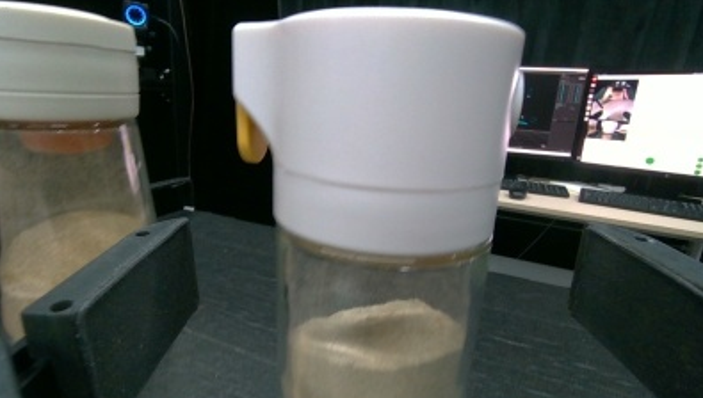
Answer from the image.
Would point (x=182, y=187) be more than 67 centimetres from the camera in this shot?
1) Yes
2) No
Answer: 2)
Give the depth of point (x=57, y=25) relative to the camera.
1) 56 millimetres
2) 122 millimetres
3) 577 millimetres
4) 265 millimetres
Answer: 2)
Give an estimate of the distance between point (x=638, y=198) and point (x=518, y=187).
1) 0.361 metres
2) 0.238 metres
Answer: 1)
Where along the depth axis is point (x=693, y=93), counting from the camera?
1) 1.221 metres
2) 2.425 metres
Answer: 1)
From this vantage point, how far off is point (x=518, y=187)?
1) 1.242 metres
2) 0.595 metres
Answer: 1)
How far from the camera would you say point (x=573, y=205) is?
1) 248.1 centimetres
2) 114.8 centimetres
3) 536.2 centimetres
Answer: 2)
